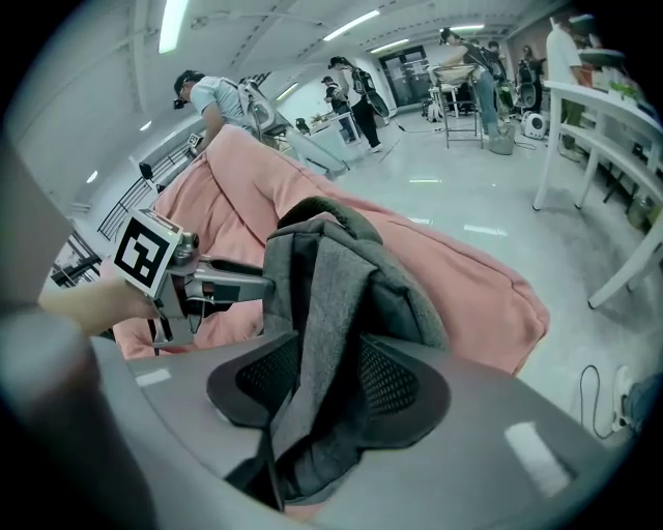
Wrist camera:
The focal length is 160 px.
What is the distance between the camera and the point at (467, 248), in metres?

~0.101m.

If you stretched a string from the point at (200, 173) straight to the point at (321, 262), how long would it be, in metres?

~0.479m.

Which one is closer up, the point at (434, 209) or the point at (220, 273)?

The point at (220, 273).

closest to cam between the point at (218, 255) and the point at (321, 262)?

The point at (321, 262).

